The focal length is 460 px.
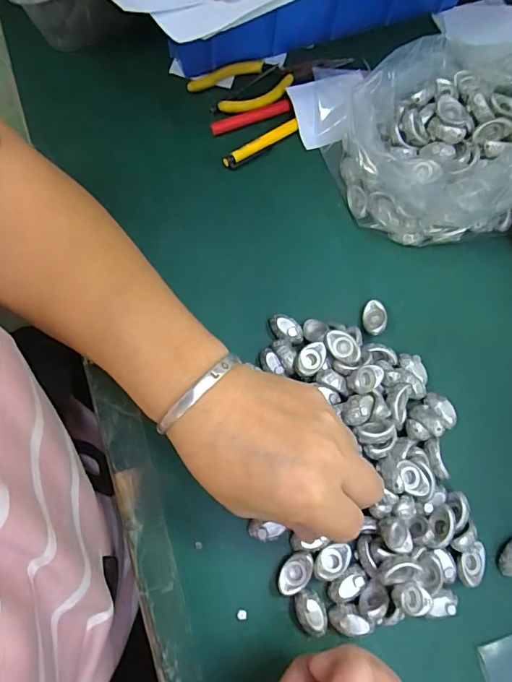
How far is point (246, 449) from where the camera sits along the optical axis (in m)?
0.214

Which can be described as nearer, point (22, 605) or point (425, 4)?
point (22, 605)

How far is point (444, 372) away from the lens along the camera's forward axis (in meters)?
0.331

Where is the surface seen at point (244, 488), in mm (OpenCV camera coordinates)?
(-5, 69, 216)

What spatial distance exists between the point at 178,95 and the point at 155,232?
0.119 meters

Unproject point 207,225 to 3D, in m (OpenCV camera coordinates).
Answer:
(-0.040, -0.095, 0.374)

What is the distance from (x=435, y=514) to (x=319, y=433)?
4.79 inches

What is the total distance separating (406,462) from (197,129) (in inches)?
11.83

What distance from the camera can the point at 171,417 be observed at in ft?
0.736

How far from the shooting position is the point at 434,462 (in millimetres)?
297

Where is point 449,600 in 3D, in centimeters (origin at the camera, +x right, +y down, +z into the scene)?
(11.6, 15.6, 27.6)

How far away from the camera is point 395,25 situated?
0.422 meters

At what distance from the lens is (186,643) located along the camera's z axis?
270 millimetres

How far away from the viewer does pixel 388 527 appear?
269 millimetres

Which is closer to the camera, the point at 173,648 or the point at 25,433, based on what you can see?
the point at 25,433

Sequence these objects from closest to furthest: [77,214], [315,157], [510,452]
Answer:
[77,214], [510,452], [315,157]

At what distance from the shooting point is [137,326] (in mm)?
227

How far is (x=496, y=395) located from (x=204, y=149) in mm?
292

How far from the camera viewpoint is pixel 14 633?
0.640 ft

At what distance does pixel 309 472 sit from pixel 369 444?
0.086 m

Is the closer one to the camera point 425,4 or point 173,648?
point 173,648

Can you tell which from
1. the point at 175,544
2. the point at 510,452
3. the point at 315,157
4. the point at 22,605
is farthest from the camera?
the point at 315,157
